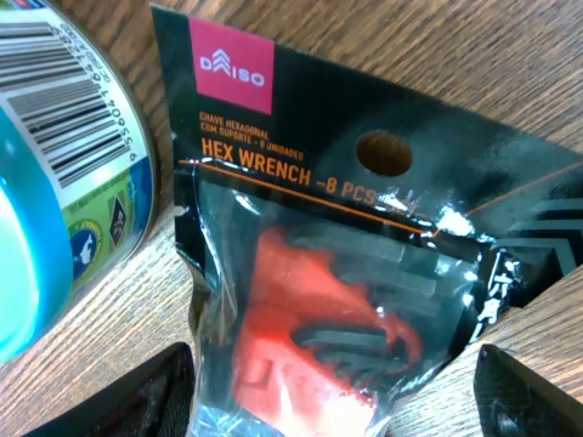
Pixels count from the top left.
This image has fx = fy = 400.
**Question:** how far left right up down to get on the teal-lidded can
No need to be exact.
**Answer:** 0.04 meters left and 0.05 meters up

**Question:** If you want to line up with the small printed barcode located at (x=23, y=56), is it a left or a right move?
**Answer:** Left

**Question:** In the gripper's frame of reference, is the small printed barcode up or down from the jaws' axis, and how much? No need to be exact.
**Answer:** 0.07 meters up

**Question:** Depth reading at the teal-lidded can? No need to be exact.
**Answer:** 0.06 meters

